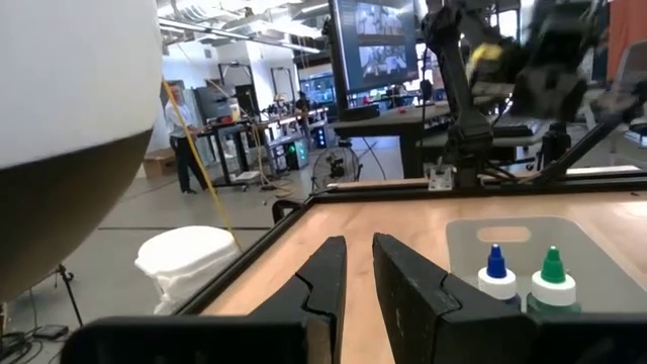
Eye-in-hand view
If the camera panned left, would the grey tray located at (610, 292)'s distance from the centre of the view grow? yes
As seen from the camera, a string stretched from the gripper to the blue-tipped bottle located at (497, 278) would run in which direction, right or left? right
